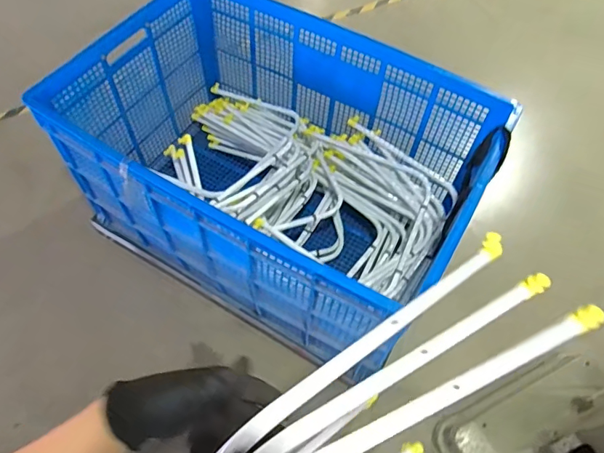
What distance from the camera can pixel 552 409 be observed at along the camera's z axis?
1365mm

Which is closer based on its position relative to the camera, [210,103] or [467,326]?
[467,326]

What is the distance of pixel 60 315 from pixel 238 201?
0.96 meters

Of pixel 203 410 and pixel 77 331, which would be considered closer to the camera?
pixel 203 410

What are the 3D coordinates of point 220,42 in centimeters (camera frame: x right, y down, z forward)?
(-28.4, -64.3, 160.8)

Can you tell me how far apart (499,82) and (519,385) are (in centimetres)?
132.5

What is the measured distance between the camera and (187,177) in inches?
55.73

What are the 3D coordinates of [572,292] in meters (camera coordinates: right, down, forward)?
(1.048, 0.255, 1.795)

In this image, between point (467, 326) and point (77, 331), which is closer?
point (467, 326)

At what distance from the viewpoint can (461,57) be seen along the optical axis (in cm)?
221.8

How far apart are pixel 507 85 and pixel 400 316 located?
6.389 ft

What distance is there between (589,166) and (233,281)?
5.429 feet

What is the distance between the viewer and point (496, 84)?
208.1cm

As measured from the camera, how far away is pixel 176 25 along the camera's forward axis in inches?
56.72

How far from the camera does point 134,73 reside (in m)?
1.39

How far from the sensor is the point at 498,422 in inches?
52.68

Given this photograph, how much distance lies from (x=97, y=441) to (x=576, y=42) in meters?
2.67

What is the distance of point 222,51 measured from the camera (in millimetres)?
1636

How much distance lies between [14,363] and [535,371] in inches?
69.89

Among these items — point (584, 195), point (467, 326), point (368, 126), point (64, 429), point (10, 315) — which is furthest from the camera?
point (584, 195)

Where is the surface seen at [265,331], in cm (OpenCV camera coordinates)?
(-11.2, 32.3, 142.8)

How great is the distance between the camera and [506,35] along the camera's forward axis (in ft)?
7.71

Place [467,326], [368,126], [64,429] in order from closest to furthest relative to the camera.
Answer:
[64,429] < [467,326] < [368,126]
